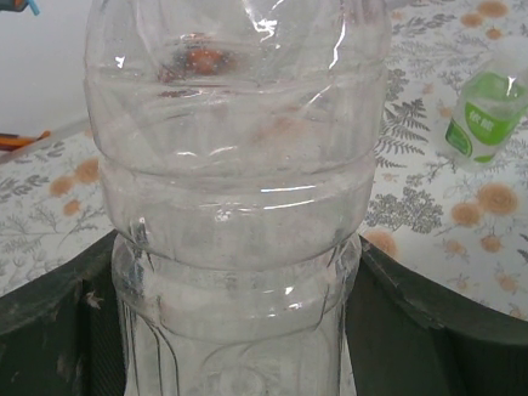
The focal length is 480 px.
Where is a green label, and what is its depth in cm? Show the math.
Position in the image: (458, 137)
Endpoints: (448, 128), (471, 151)
Size in pixels = √((471 − 448)² + (151 − 128)²) = 33 px
Real size ≈ 3.5 cm
Distance from the camera = focal length × real size / size in pixels = 480 × 3.5 / 33 = 50.9 cm
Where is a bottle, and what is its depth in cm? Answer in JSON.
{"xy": [239, 32], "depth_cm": 11.4}
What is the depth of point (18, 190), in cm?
61.1
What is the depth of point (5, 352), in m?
0.066
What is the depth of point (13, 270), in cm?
54.7
